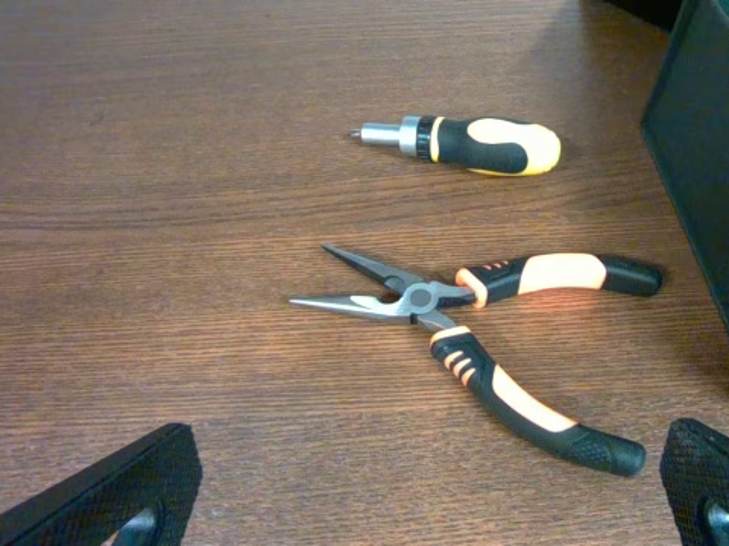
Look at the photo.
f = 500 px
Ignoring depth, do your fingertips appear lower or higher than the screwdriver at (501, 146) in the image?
In the image, the fingertips appear lower than the screwdriver at (501, 146).
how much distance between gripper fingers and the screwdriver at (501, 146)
The gap is 7.4 in.
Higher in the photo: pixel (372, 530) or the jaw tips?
The jaw tips are higher in the photo.
